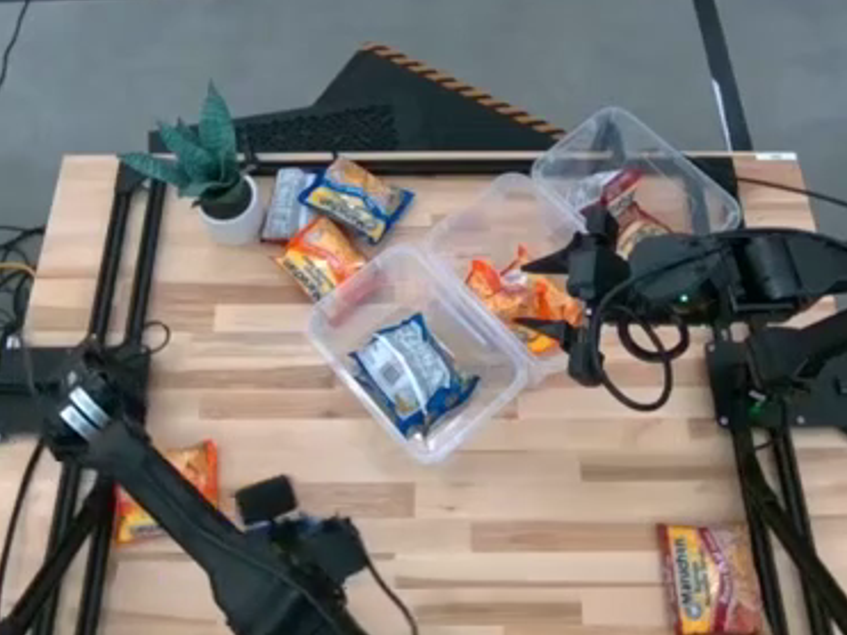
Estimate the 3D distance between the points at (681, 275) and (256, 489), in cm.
47.7
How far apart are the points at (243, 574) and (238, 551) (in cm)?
1.8
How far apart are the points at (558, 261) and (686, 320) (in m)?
0.149
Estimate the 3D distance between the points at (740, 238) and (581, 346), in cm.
17.7
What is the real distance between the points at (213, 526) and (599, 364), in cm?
38.7
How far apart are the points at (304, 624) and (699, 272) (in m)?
0.450
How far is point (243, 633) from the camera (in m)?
0.579
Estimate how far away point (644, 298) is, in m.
0.695
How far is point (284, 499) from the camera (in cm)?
76.4
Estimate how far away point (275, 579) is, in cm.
58.7
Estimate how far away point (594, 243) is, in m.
0.748
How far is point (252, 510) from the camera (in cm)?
75.9
